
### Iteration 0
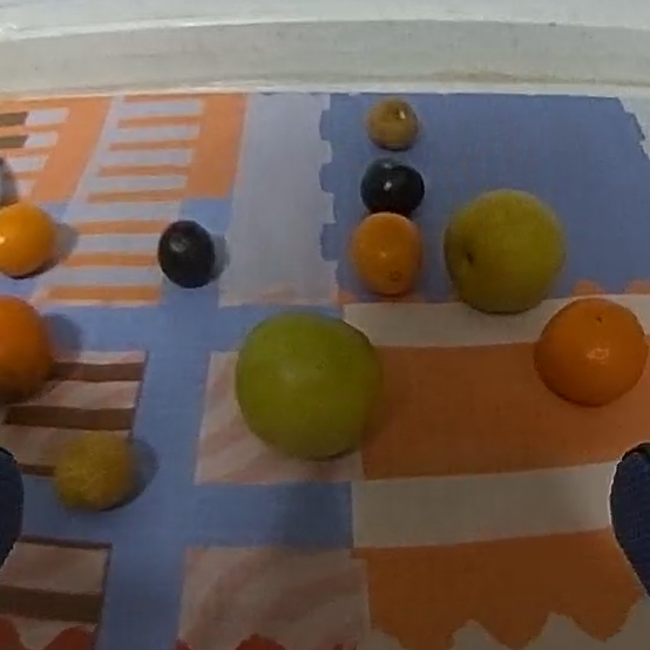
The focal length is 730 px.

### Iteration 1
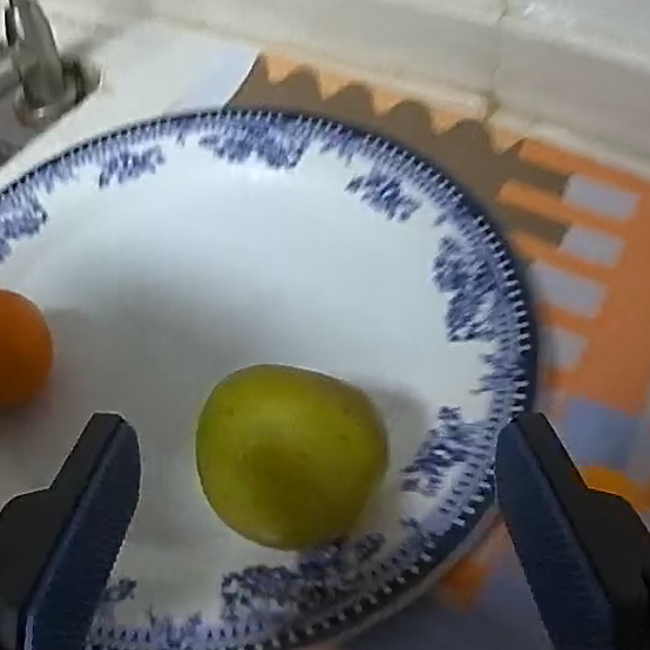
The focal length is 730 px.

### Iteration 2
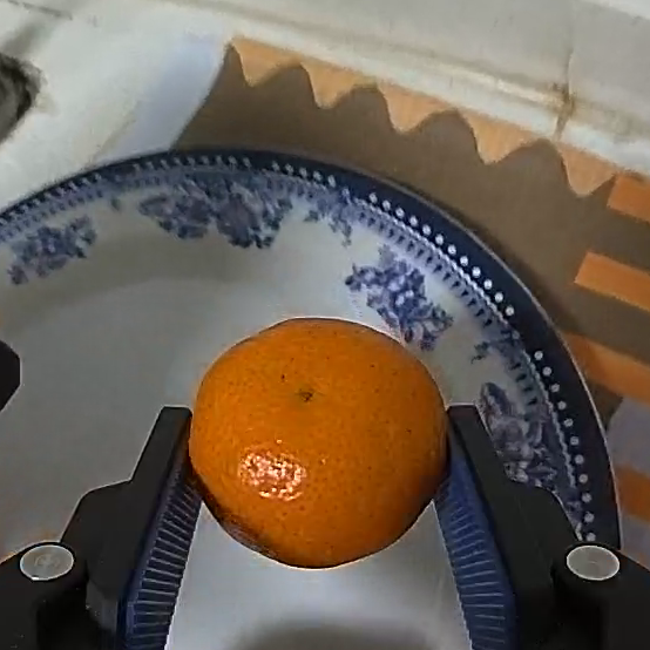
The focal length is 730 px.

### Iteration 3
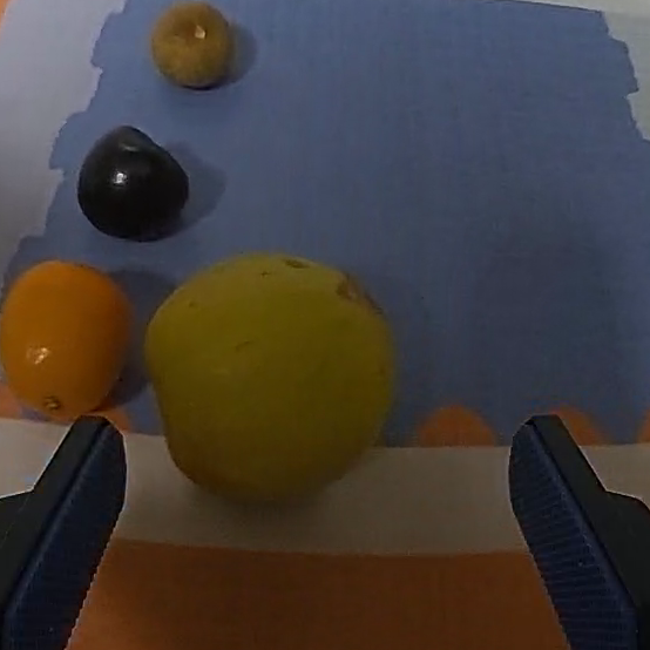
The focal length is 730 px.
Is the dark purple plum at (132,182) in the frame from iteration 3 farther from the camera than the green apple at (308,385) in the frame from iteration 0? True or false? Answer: false
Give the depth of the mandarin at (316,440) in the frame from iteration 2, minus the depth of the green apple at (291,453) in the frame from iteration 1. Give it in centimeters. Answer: -6.2 cm
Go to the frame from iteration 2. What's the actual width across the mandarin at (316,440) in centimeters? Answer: 4.0 cm
